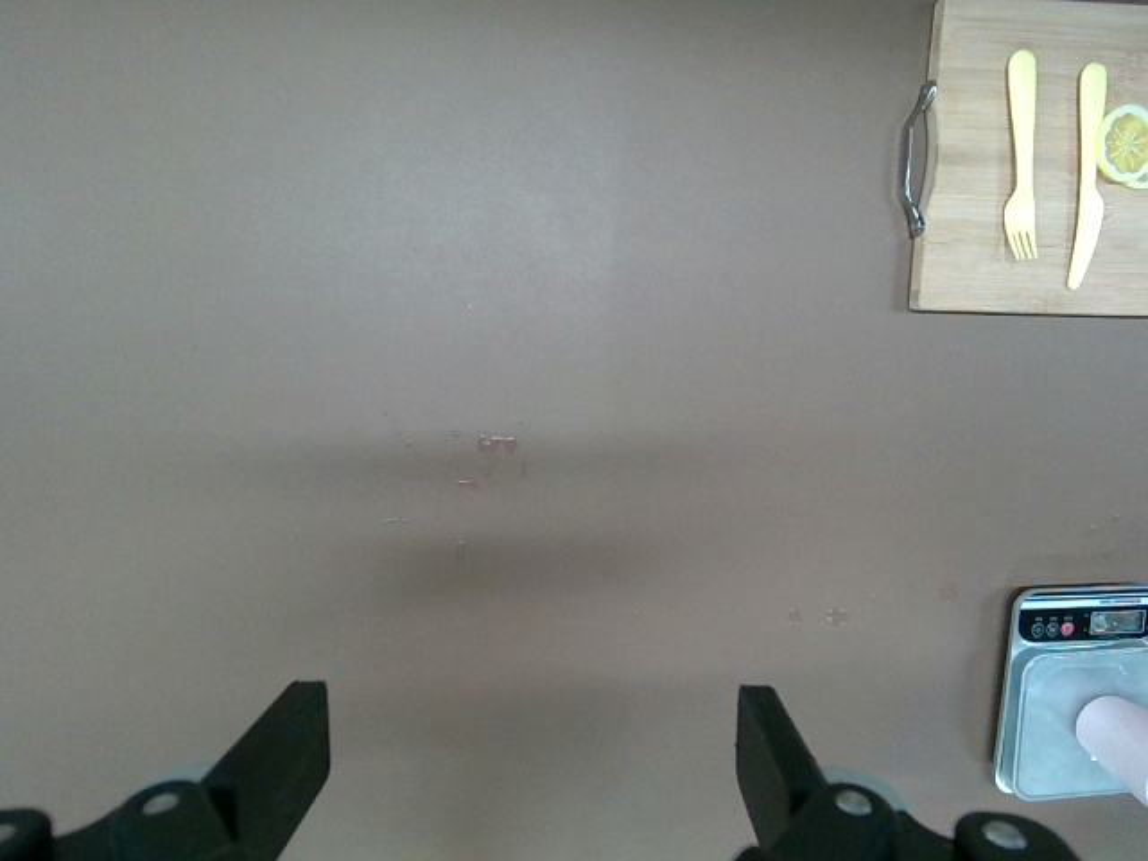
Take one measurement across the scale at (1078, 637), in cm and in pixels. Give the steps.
Actual size ≈ 19.8 cm
Opposite edges: (1070, 587), (1070, 797)
Size in the image = 797 - 587 = 210 px
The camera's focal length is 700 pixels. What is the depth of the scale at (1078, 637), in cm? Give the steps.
Distance = focal length * actual size / size in the image = 700 * 19.8 / 210 = 66.0 cm
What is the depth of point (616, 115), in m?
0.529
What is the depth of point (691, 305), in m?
0.560
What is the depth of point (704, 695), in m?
0.619
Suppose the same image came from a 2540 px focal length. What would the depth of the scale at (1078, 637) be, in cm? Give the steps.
Distance = focal length * actual size / size in the image = 2540 * 19.8 / 210 = 239.5 cm
